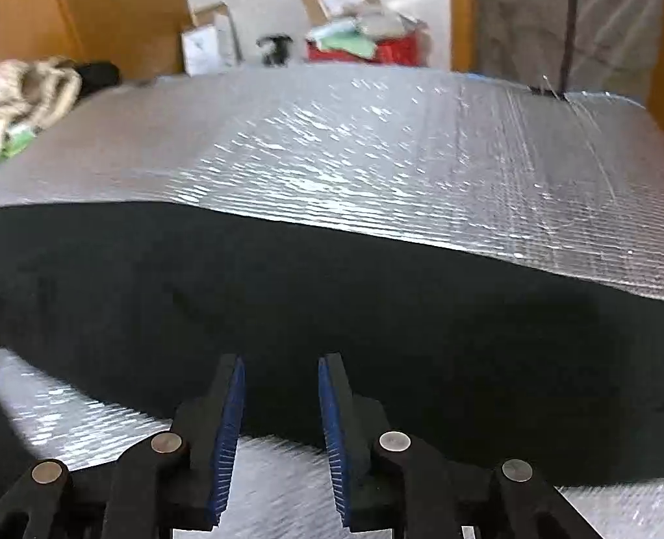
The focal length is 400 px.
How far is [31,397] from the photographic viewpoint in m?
0.196

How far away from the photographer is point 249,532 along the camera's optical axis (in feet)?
0.491

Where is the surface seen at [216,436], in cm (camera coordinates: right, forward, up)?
(-2.5, 8.1, -3.7)

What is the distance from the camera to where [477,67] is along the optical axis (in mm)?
1329

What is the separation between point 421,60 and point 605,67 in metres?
0.793

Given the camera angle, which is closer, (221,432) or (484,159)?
(221,432)

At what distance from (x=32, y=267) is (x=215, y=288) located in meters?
0.174

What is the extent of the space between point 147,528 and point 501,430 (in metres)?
0.169

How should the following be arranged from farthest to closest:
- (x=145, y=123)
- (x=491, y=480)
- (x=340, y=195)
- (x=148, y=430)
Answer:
(x=145, y=123)
(x=340, y=195)
(x=148, y=430)
(x=491, y=480)

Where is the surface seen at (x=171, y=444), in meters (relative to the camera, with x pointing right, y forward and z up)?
(-0.032, 0.073, -0.037)

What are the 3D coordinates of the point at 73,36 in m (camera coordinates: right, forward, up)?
(-0.700, 0.809, 0.656)

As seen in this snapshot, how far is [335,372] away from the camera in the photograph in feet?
0.364

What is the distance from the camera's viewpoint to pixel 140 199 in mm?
323

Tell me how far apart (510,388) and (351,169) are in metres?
0.210

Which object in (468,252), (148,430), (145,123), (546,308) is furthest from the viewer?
(145,123)

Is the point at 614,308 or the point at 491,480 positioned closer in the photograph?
the point at 491,480

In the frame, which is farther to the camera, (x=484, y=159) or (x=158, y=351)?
(x=484, y=159)

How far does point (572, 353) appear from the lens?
19.3 centimetres

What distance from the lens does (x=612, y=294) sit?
215mm

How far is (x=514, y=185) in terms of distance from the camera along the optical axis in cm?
29.2

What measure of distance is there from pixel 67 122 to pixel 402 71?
0.507m

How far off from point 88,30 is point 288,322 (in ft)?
3.787

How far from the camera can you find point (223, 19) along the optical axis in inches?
46.54
